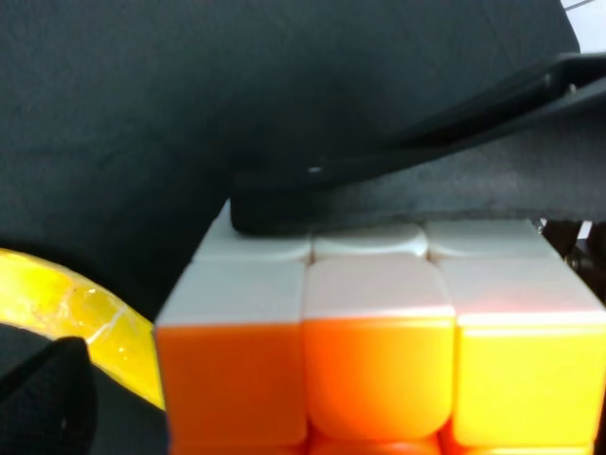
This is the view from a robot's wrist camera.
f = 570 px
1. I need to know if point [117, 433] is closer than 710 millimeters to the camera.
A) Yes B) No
A) Yes
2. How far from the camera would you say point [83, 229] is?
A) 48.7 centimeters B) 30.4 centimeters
B) 30.4 centimeters
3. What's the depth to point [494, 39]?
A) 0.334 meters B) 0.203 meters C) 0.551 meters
C) 0.551 meters
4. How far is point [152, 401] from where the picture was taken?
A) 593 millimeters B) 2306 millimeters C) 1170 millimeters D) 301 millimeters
D) 301 millimeters
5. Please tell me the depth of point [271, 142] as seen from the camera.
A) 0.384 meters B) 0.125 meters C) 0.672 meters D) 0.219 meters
A) 0.384 meters
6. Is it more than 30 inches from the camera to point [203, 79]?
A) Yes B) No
B) No
